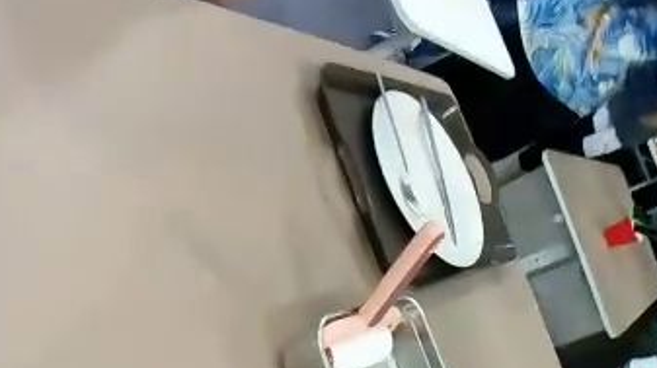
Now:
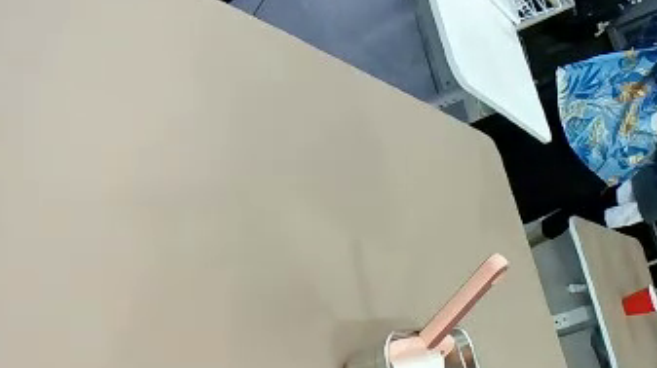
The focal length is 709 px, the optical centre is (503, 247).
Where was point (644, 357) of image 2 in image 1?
[630, 287]
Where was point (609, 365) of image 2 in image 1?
[593, 299]
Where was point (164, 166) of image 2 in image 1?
[61, 172]
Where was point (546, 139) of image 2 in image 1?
[509, 74]
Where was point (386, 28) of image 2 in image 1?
out of view
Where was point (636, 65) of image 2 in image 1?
out of view
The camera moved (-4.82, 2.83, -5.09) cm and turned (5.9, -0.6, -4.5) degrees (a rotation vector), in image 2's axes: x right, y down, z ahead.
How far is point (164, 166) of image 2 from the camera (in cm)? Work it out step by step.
Match in image 1: (61, 172)
Lens distortion: too large to triangulate
Depth ~ 48.8 cm
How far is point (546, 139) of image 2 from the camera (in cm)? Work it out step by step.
Match in image 1: (509, 74)
Lens distortion: small
Without the rotation = (509, 74) rotated by (-5.9, 0.6, 4.5) degrees = (527, 151)
Parallax in x = 527 - 546 = -19 px
Pixels from centre = 527 - 503 = 24 px
Depth = (focal length * move right - pixels from centre * move ahead) / parallax = (709 * (-4.82) - 24 * (-5.09)) / (-19) = (-3417.38 - (-122.16)) / (-19) = -3295.22 / (-19) = 173.4 cm
